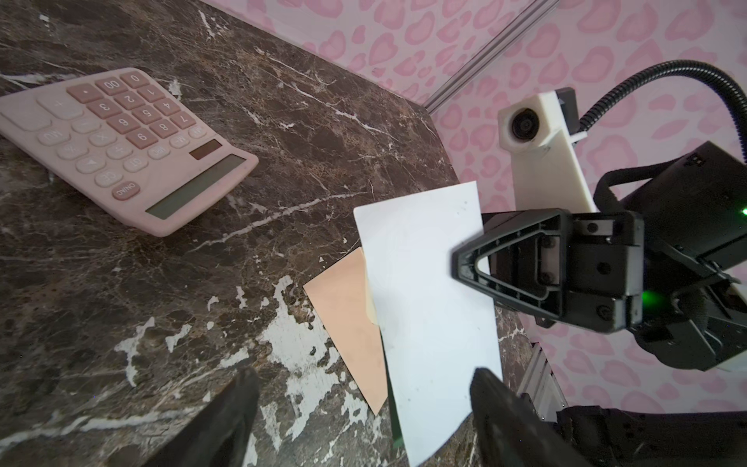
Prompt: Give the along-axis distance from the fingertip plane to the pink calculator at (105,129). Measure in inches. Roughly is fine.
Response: Approximately 7 inches.

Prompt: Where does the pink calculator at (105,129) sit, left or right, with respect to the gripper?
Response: Left!

